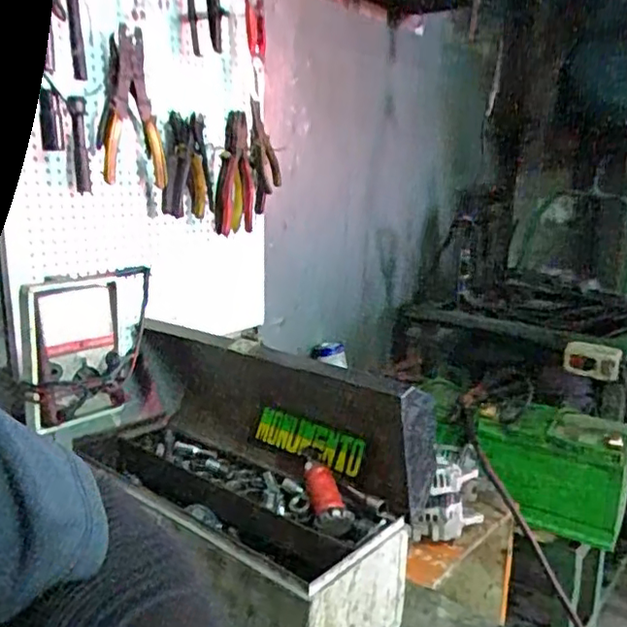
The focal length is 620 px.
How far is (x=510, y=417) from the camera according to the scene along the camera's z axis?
129.9 centimetres

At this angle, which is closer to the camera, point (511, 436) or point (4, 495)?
point (4, 495)

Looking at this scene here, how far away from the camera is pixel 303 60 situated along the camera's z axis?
119.0 centimetres

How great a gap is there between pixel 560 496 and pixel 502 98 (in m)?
0.826

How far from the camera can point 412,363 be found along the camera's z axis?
1660 mm

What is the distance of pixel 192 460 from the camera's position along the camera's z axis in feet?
3.048

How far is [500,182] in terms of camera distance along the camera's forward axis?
4.865ft

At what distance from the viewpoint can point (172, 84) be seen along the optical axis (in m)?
0.980

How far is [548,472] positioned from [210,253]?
0.794 metres

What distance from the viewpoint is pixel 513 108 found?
50.90 inches

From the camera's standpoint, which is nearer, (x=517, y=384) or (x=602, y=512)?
(x=602, y=512)

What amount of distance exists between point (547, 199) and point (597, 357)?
55.6cm

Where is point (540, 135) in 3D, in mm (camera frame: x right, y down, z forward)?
(495, -389, 1355)

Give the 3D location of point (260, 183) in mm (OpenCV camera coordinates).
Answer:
(-96, -236, 1127)

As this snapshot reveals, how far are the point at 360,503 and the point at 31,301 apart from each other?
18.40 inches

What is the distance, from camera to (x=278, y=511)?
78.2cm

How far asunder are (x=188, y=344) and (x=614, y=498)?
2.809ft

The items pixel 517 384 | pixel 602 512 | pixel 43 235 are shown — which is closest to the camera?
pixel 43 235

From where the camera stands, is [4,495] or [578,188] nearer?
[4,495]

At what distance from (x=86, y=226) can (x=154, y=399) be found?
318 millimetres

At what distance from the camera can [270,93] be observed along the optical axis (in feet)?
4.157

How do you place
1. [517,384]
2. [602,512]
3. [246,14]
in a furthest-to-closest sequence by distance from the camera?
[517,384] → [602,512] → [246,14]

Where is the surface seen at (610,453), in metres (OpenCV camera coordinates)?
(0.557, 0.263, 1.161)
